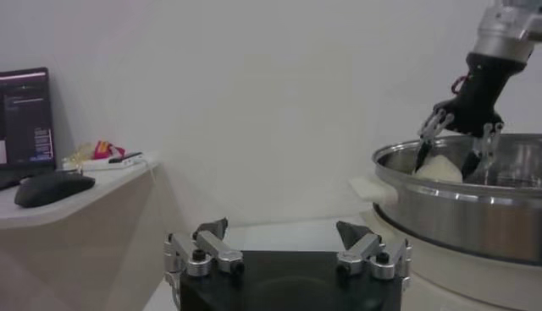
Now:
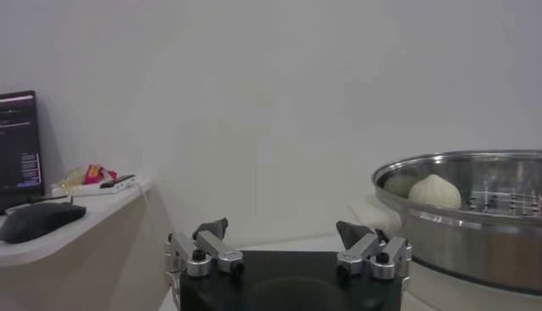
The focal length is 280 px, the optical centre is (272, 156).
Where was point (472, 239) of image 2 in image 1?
[468, 211]
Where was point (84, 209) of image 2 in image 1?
[93, 180]
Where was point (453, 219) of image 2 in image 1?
[450, 192]
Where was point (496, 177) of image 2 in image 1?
[497, 161]
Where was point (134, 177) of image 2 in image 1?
[141, 154]
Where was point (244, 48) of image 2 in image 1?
[252, 29]
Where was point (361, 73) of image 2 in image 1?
[368, 57]
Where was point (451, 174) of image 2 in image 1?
[452, 157]
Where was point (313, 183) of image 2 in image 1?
[317, 166]
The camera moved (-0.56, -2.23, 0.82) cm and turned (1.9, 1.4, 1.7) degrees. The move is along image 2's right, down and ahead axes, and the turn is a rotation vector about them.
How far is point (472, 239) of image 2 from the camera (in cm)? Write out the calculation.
Match in image 1: (468, 211)
Lens distortion: small
Corrected for the turn = (468, 211) rotated by (-1.9, -1.4, -1.7) degrees = (461, 214)
Shift in y = 214 - 239 = -25 px
Pixels from centre = 214 - 156 = 58 px
Depth = (focal length · move down - pixels from centre · move ahead) / shift = (280 · (-2.23) - 58 · 0.82) / (-25) = (-624.4 - 47.56) / (-25) = -671.96 / (-25) = 26.9 cm
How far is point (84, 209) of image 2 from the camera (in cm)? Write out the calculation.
Match in image 1: (93, 180)
Lens distortion: small
Corrected for the turn = (93, 180) rotated by (-1.9, -1.4, -1.7) degrees = (83, 195)
Shift in y = 195 - 209 = -14 px
Pixels from centre = 195 - 156 = 39 px
Depth = (focal length · move down - pixels from centre · move ahead) / shift = (280 · (-2.23) - 39 · 0.82) / (-14) = (-624.4 - 31.98) / (-14) = -656.38 / (-14) = 46.9 cm
